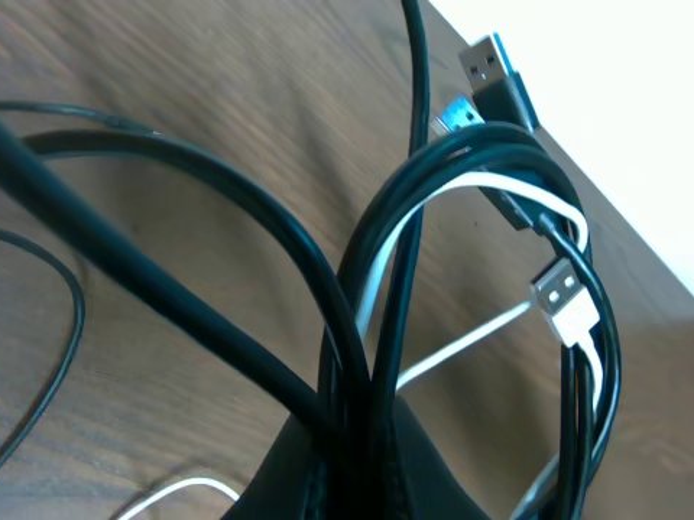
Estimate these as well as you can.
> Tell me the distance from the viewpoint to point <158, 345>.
It's about 270 mm away.
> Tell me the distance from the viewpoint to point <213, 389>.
It's about 284 mm away.
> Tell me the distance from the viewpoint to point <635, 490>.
It's about 577 mm away.
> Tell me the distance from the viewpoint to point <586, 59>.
It's about 537 mm away.
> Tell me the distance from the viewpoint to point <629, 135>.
It's about 608 mm away.
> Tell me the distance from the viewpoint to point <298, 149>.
It's about 363 mm away.
